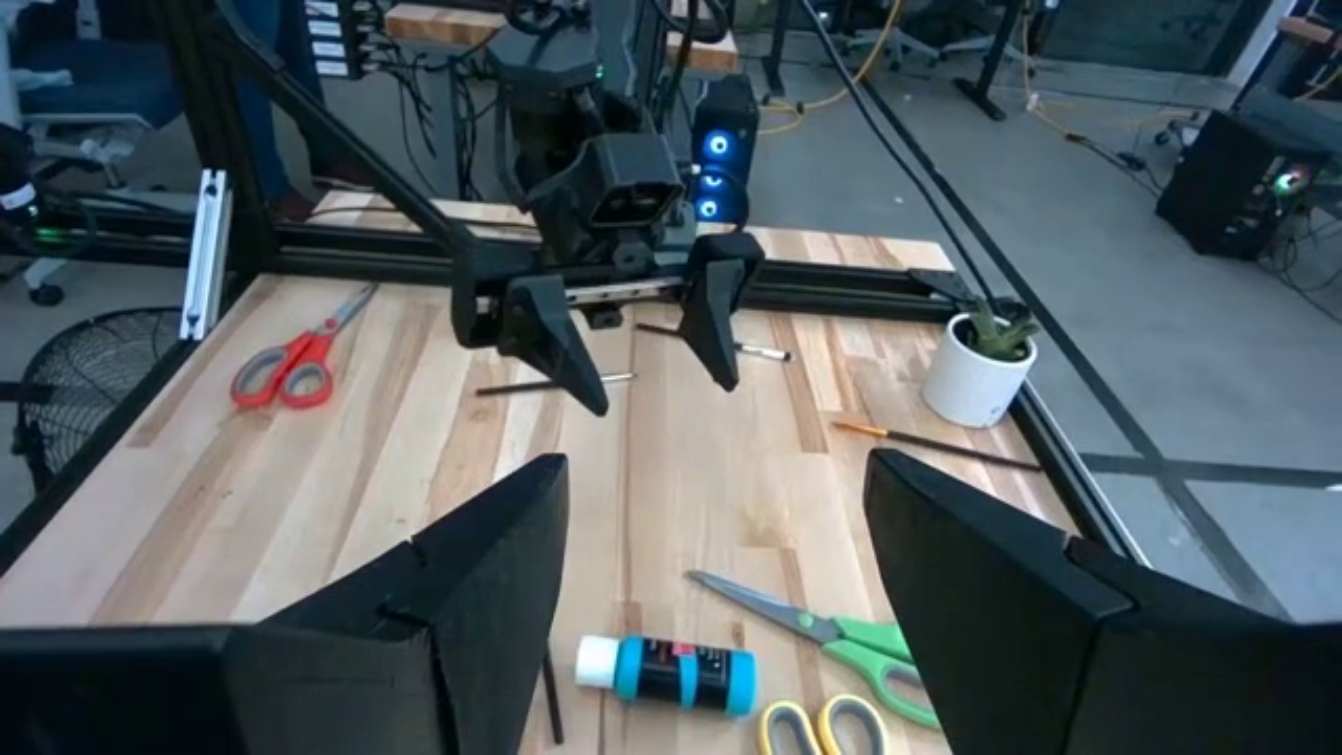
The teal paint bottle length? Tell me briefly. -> Around 9.9 centimetres, longest side.
